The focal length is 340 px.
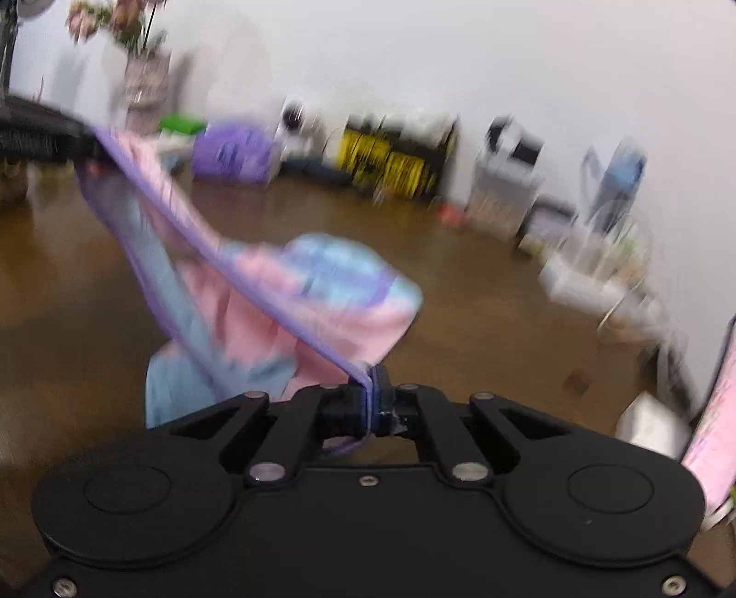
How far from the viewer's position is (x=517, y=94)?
461 millimetres

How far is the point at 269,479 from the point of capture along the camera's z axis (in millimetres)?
54

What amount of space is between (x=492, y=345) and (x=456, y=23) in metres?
0.526

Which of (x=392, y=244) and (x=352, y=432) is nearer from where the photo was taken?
(x=352, y=432)

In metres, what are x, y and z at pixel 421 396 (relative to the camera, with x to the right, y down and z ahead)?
(0.014, 0.028, 0.098)

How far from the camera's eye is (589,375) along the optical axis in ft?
0.990

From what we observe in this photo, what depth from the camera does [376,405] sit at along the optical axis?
104 mm

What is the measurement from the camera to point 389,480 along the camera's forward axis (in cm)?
5.7

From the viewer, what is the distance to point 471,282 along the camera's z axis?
42.2 centimetres

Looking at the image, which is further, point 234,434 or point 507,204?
point 507,204

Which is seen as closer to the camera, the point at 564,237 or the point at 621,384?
the point at 621,384

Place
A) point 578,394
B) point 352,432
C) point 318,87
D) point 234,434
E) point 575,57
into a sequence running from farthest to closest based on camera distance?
point 318,87
point 575,57
point 578,394
point 352,432
point 234,434

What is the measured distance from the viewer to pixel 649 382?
0.306 metres

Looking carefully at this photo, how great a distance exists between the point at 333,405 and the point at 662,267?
0.672 m

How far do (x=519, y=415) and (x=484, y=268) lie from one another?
1.356ft

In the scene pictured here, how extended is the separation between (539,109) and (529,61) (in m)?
0.087

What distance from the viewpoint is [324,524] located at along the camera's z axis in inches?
1.78

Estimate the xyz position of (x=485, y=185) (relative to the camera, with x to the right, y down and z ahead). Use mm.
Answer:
(171, -174, 486)

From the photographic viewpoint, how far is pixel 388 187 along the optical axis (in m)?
0.571

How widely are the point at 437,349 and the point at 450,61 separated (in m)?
0.488

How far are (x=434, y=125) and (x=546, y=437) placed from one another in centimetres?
57.5

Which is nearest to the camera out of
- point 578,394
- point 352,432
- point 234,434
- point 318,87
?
point 234,434

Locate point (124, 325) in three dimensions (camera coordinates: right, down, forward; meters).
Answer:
(-0.200, 0.021, 0.224)
